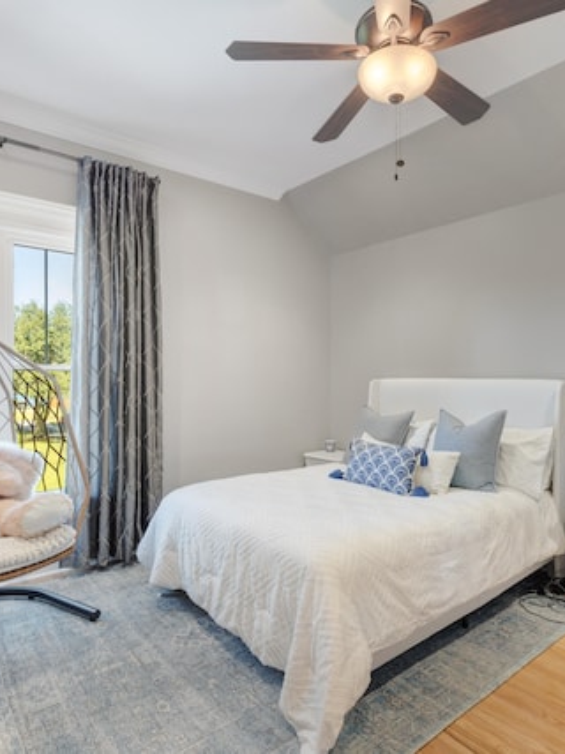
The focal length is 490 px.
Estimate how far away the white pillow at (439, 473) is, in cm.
288.9
